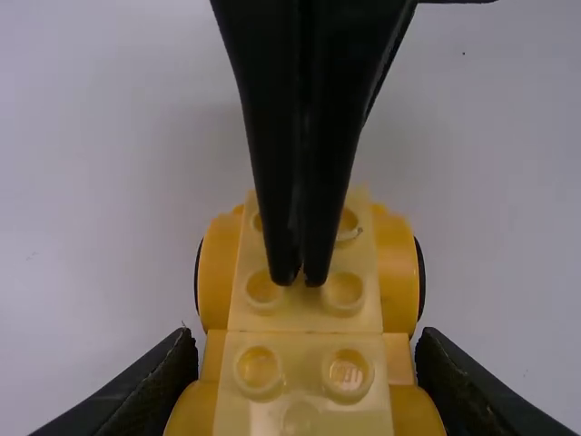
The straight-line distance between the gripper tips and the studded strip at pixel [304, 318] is 3.2 cm.
